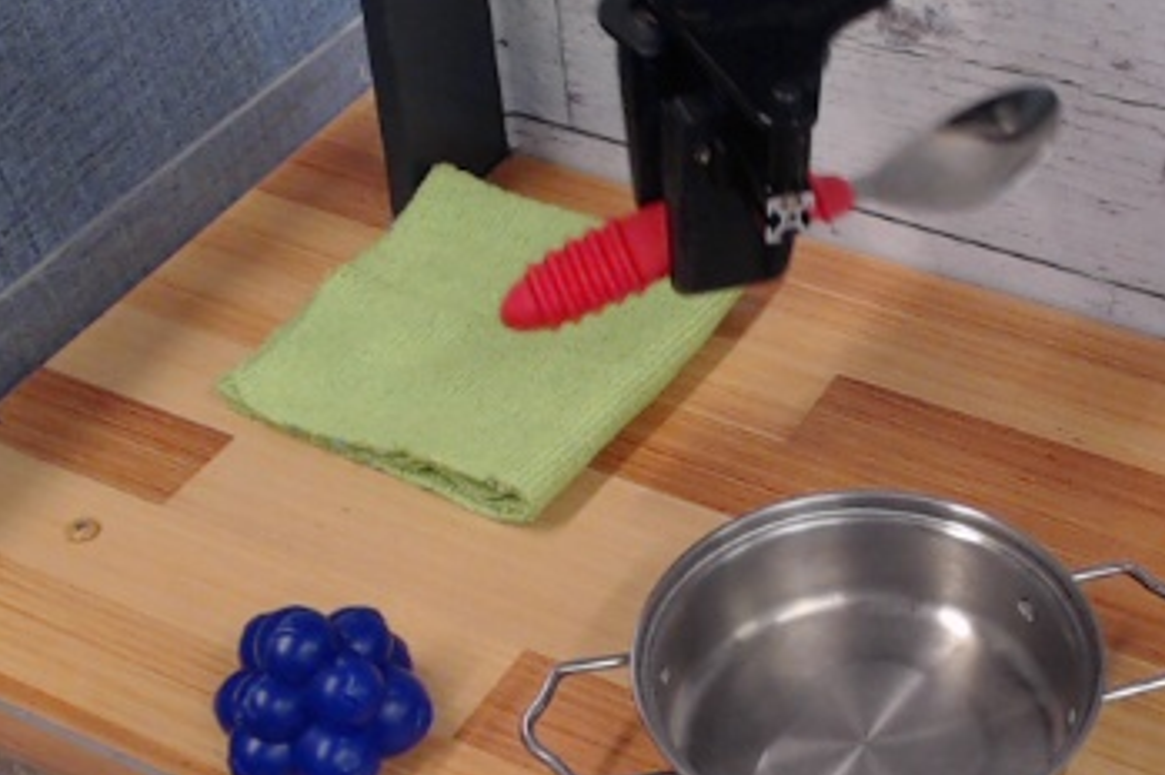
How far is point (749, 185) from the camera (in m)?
0.404
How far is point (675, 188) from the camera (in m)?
0.423
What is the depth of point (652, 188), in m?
0.468
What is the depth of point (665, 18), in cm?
41.2
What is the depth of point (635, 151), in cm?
46.0
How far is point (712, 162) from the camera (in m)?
0.415
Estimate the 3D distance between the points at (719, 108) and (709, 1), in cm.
2.1
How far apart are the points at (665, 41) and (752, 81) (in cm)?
5.7
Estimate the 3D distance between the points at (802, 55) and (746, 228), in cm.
5.1
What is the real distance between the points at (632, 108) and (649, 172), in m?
0.018
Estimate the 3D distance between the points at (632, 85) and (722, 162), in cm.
4.4
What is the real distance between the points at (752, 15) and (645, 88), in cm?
4.6
